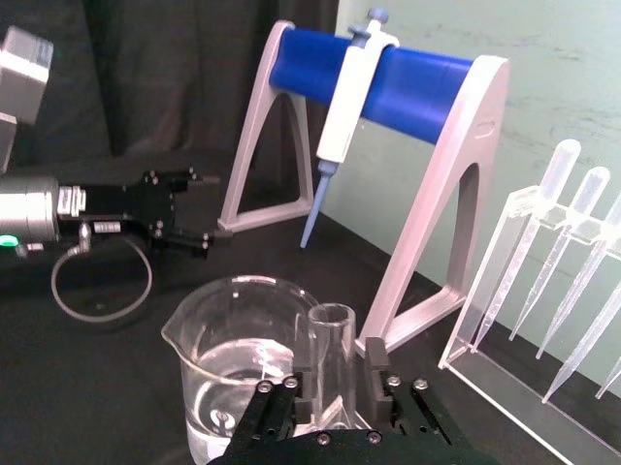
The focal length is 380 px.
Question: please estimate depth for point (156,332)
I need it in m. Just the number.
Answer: 0.376

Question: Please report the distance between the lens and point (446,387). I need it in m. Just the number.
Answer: 0.355

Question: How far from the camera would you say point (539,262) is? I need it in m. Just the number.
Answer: 0.694

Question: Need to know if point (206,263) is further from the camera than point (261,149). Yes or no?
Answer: no

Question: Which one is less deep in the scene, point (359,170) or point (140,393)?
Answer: point (140,393)

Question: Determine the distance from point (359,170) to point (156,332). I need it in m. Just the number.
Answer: 0.681

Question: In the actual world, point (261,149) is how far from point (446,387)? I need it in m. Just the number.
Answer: 0.725

